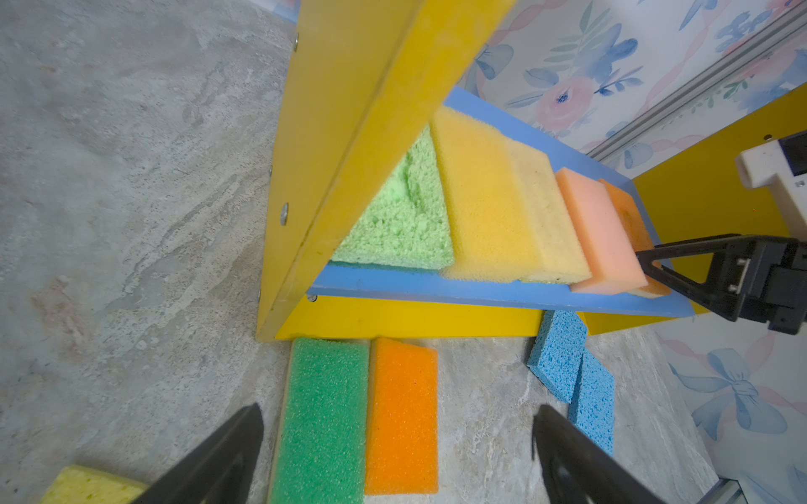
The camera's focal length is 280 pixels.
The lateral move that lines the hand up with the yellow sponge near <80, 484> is 0.176 meters left.
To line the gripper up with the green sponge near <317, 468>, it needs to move 0.057 meters left.
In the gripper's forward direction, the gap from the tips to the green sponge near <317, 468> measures 0.062 meters.
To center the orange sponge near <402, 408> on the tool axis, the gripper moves 0.007 meters right and 0.142 meters down.
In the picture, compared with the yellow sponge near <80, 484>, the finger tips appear higher.
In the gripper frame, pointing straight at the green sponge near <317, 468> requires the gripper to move down.
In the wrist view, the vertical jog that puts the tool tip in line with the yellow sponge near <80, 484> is 0.088 meters down.
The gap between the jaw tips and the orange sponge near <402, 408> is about 0.181 meters.
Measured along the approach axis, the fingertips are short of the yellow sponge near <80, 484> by 0.029 meters.
